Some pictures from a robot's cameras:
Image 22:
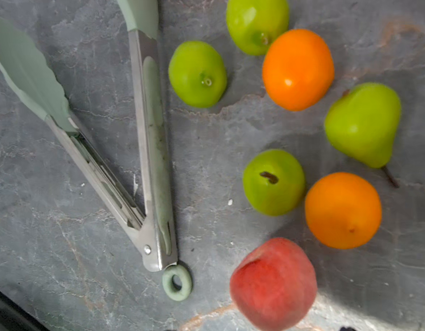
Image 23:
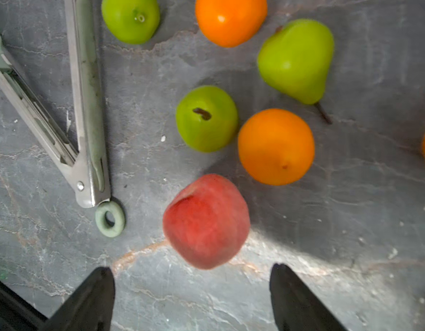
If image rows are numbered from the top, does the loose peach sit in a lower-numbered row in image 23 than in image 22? yes
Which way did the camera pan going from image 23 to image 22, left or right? left
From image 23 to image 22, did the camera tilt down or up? up
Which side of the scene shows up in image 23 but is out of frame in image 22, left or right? right
